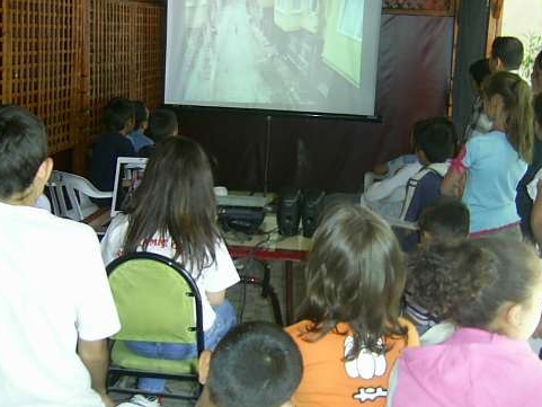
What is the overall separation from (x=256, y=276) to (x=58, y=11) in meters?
2.12

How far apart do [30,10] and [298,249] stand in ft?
7.56

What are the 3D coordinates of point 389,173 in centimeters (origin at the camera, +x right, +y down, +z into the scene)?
(78, -20, 456)

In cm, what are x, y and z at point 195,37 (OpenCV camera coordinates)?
(-70, -153, 633)

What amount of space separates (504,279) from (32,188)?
95 centimetres

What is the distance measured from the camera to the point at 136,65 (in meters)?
5.98

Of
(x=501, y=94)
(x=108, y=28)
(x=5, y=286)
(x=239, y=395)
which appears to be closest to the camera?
(x=239, y=395)

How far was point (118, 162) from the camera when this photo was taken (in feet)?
9.81

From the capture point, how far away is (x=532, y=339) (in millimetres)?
2218

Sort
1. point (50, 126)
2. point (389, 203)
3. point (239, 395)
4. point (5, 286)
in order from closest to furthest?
point (239, 395)
point (5, 286)
point (389, 203)
point (50, 126)

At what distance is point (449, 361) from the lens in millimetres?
1280

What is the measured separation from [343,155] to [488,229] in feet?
13.3

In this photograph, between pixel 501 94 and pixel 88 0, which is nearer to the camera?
pixel 501 94

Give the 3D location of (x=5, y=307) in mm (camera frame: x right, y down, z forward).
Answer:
(-523, 204, 1354)

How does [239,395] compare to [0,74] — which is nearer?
[239,395]

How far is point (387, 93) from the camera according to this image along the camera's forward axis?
6.92m

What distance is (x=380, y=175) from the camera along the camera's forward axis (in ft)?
15.7

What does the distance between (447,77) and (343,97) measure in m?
1.22

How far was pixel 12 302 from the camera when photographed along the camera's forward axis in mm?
1352

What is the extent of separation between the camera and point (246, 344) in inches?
46.7

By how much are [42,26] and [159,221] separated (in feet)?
8.43

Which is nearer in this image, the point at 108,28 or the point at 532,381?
the point at 532,381

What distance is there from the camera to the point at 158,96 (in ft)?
22.1
